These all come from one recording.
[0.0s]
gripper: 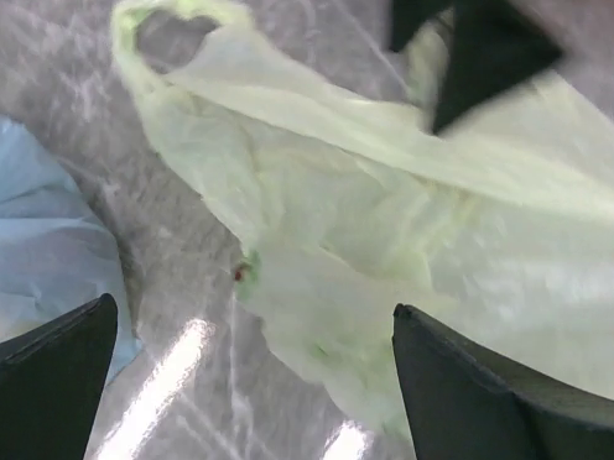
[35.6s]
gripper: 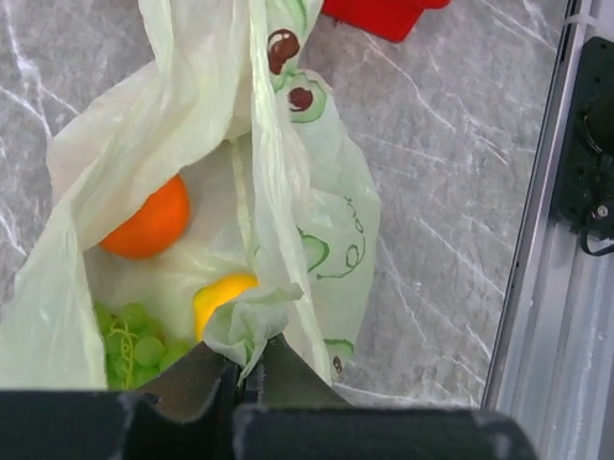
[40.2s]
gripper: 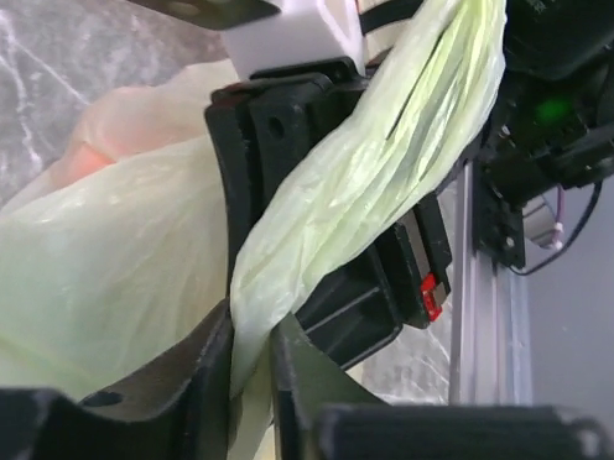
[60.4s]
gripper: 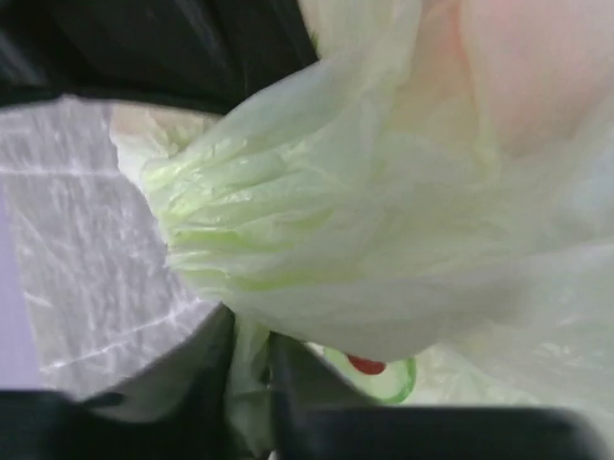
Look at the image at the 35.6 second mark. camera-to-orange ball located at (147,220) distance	30.2 centimeters.
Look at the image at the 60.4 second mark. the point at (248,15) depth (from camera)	12.5 centimeters.
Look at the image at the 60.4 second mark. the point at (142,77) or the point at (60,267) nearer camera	The point at (142,77).
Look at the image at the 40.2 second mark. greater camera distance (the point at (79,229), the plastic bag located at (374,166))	The point at (79,229).
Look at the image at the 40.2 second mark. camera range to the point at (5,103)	30.5 centimeters.
